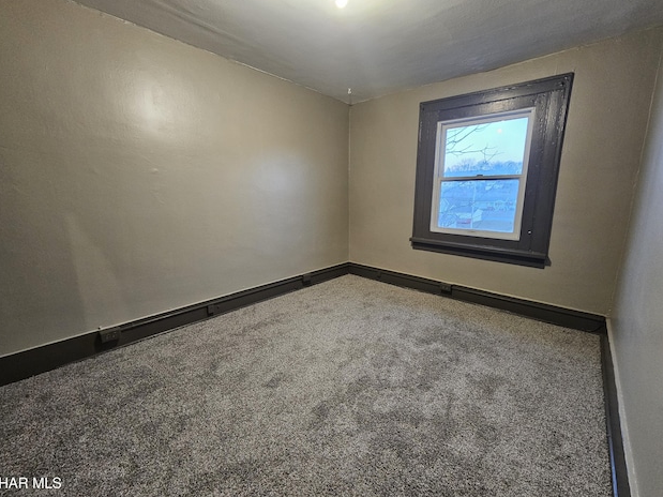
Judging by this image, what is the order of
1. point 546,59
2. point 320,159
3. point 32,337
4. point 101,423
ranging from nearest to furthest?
point 101,423 → point 32,337 → point 546,59 → point 320,159

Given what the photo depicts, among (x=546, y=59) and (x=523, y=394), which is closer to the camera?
(x=523, y=394)

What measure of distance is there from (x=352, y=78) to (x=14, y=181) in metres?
2.62

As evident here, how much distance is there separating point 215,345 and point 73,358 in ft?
2.90

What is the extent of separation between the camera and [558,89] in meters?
2.15

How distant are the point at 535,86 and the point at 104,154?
326 centimetres

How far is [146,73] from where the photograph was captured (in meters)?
1.91

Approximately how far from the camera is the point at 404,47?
208cm

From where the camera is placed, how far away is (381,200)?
3371 millimetres

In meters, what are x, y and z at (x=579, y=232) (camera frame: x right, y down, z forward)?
(1.96, -0.12, 2.18)

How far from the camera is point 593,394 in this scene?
4.87ft

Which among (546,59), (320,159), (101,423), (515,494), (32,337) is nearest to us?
(515,494)

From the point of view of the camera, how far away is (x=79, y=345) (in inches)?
71.6

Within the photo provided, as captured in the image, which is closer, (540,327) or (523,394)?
(523,394)

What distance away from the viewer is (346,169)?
11.7ft

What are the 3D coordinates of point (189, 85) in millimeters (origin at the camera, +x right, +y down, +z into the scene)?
(-1099, -1260, 2119)

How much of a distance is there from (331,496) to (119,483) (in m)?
0.80

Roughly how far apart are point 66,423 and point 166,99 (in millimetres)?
2064

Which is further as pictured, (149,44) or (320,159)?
(320,159)

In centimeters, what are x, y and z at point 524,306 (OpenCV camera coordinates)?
(175, 53, 250)

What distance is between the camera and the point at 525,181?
2.39 meters

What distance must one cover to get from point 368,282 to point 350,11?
2669 mm

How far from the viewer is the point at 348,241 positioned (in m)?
3.80
